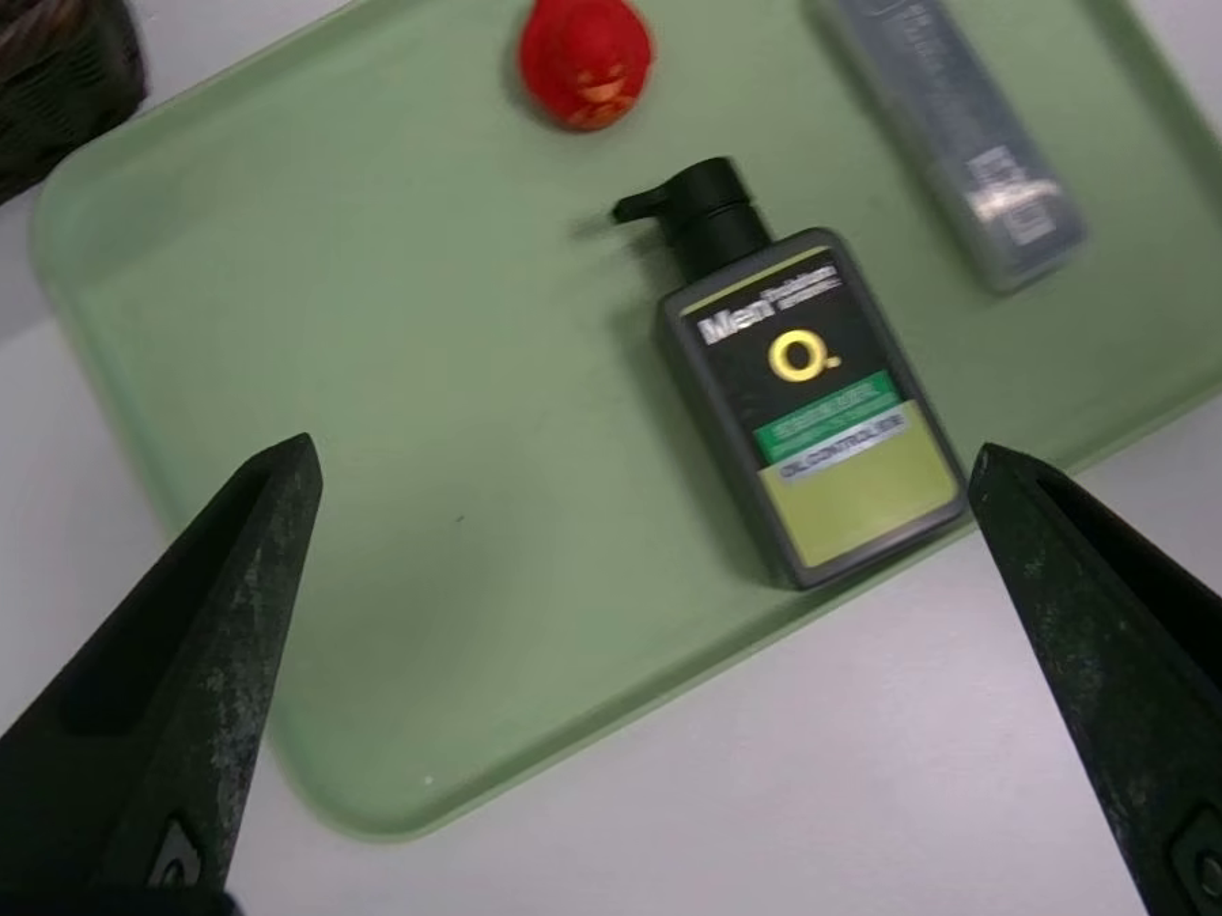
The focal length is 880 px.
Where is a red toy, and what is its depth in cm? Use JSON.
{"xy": [585, 60], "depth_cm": 28.0}
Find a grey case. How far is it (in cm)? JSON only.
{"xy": [950, 150], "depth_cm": 29.5}
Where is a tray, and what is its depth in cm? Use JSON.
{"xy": [155, 340], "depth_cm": 31.2}
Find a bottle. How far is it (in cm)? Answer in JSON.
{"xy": [809, 396], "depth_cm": 26.7}
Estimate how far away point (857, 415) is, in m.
0.266
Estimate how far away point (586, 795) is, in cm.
29.5
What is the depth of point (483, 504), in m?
0.304
